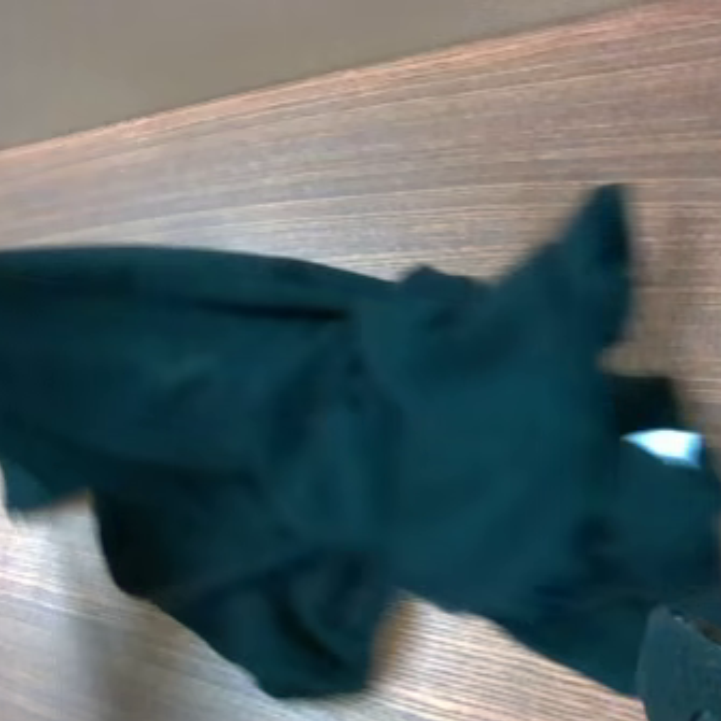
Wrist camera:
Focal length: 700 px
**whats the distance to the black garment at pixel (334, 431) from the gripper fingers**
It's 271 mm.

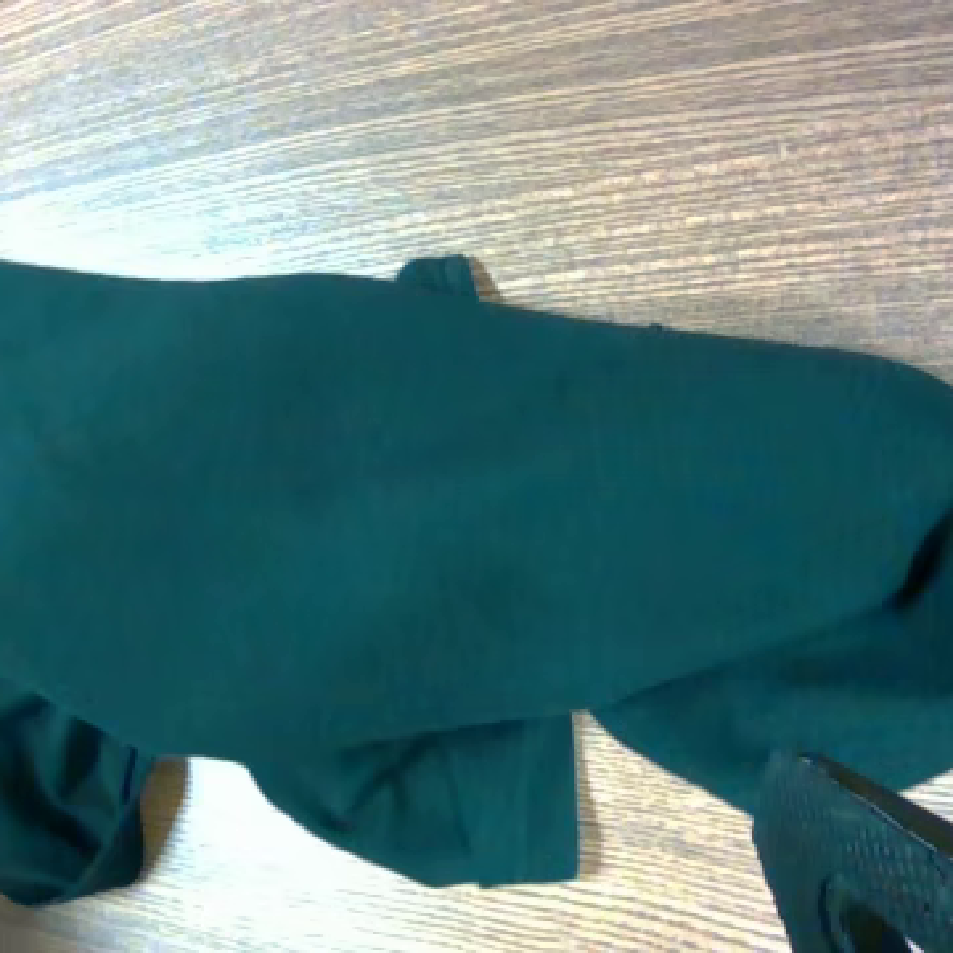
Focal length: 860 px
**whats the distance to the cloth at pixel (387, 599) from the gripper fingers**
It's 160 mm.

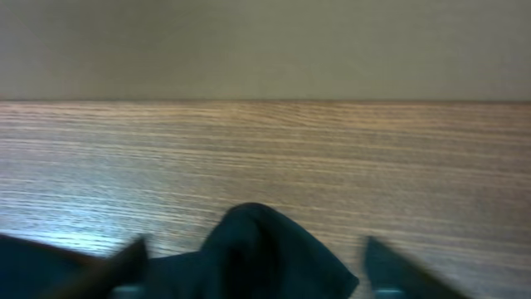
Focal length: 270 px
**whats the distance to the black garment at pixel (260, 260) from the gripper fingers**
It's 64 mm.

